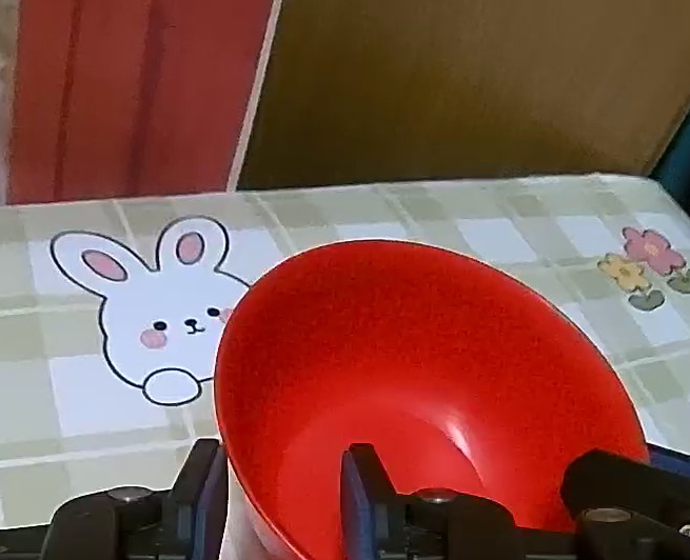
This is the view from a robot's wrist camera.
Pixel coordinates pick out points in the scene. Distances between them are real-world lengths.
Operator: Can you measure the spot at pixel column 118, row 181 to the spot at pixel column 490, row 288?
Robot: 21.6 centimeters
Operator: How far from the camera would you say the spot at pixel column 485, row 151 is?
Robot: 48.7 centimeters
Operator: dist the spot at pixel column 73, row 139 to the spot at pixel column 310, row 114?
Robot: 13.3 centimeters
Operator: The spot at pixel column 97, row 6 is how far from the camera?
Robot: 29.0 centimeters
